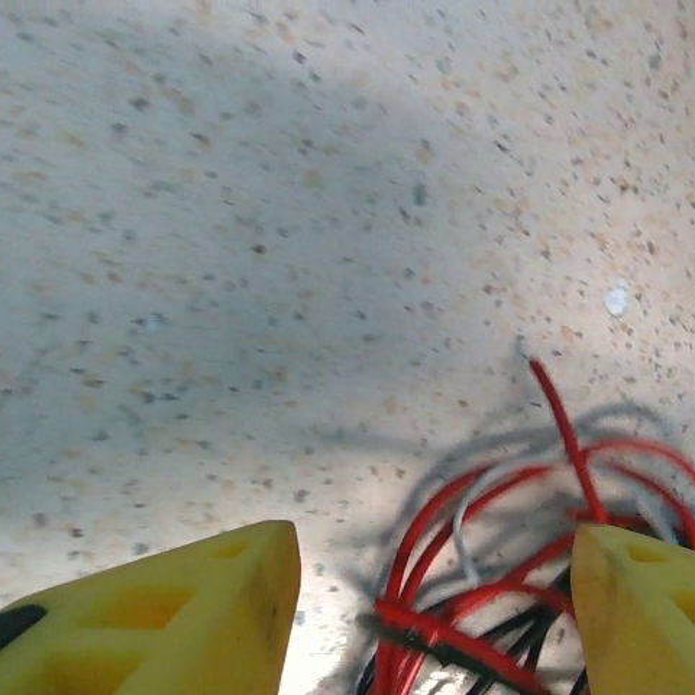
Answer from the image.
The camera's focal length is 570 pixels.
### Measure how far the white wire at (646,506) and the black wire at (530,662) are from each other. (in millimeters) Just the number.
54

